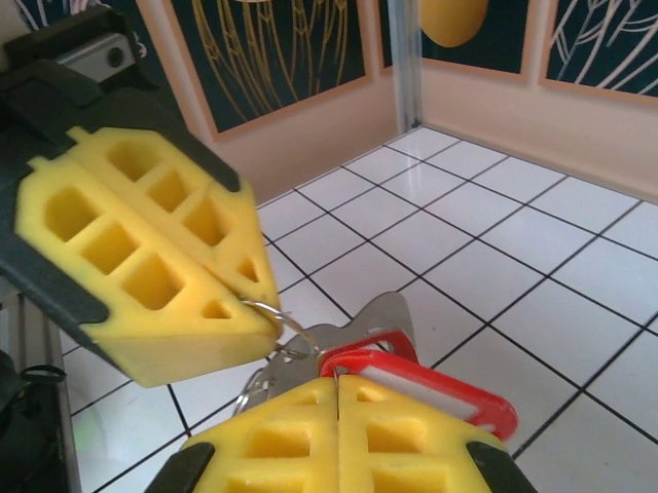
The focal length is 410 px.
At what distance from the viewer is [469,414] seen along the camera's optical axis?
0.09 m

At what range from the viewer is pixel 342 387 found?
83 millimetres

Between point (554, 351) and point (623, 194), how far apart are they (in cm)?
29.3

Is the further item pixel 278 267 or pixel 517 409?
pixel 278 267

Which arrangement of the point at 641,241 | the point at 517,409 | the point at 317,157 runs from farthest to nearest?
1. the point at 317,157
2. the point at 641,241
3. the point at 517,409

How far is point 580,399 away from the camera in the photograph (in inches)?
13.55

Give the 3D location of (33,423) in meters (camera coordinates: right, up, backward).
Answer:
(-0.276, -0.162, -0.376)

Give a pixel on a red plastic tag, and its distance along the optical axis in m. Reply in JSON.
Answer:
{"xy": [452, 394], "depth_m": 0.088}

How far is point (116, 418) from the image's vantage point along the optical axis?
41.0cm

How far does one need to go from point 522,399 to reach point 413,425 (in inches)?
13.33

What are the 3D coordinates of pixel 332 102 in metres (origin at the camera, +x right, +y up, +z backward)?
(0.007, 0.278, -0.757)

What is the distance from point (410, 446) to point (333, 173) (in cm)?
67.3

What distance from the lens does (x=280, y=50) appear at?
2.170 ft

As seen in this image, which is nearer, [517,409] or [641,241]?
[517,409]

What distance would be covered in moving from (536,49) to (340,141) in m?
0.36

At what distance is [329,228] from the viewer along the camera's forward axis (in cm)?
59.7

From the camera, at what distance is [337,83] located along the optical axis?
29.37 inches

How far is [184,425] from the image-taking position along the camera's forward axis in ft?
1.28

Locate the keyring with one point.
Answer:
[276,313]
